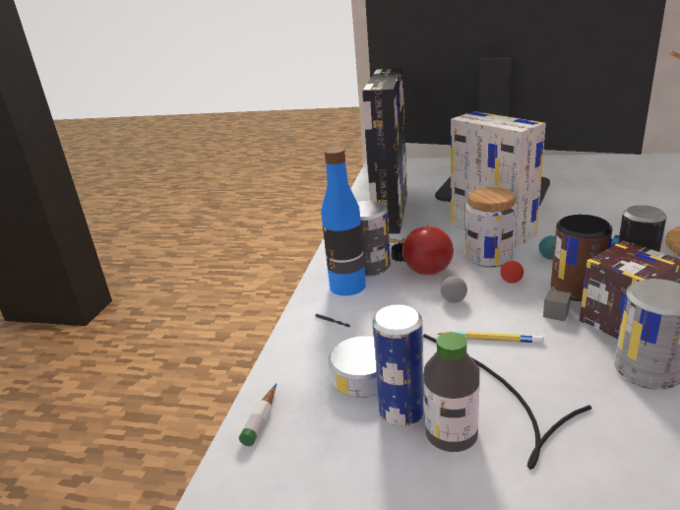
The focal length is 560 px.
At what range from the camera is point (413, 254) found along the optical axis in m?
0.896

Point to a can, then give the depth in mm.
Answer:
(353, 367), 680 mm

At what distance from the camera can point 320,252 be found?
104.1 centimetres

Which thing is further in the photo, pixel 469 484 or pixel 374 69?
pixel 374 69

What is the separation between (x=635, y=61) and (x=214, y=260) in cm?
208.7

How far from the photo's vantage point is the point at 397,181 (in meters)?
1.031

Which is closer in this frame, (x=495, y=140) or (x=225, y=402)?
(x=495, y=140)

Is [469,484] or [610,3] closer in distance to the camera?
[469,484]

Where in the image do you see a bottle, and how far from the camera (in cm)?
[452, 395], 56.0 cm

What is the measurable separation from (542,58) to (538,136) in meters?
0.233

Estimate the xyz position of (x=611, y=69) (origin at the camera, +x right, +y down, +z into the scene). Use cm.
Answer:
(49.3, -33.7, 102.1)

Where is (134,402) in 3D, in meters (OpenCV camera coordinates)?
(-0.678, 0.485, 1.838)

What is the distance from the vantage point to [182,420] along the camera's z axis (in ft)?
5.707

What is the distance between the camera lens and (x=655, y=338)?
2.027 ft

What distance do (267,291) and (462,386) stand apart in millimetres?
1891

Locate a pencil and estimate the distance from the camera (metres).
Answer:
(500, 337), 0.753 metres

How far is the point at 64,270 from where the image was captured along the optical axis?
216.2cm

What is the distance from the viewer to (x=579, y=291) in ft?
2.666

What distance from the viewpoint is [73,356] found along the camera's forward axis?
6.886 ft

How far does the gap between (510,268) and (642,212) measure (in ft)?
0.644
